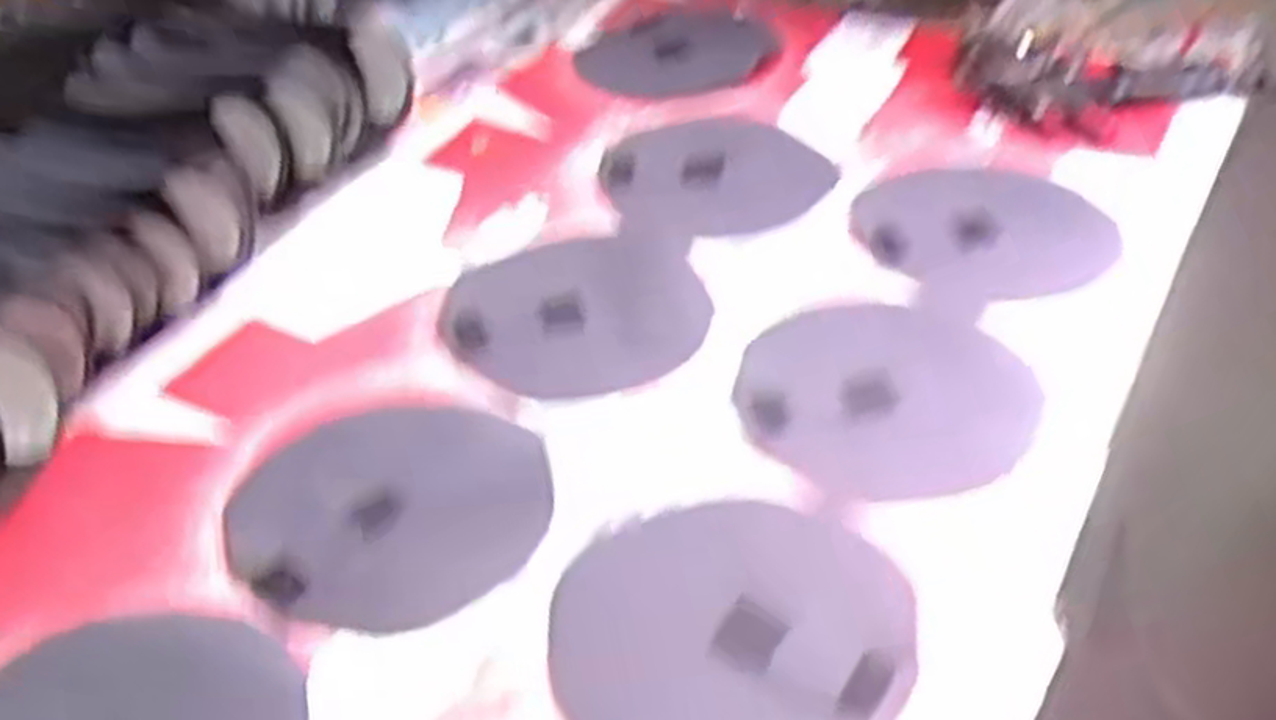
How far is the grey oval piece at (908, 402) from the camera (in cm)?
57.4
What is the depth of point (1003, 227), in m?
0.67
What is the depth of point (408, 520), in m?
0.54
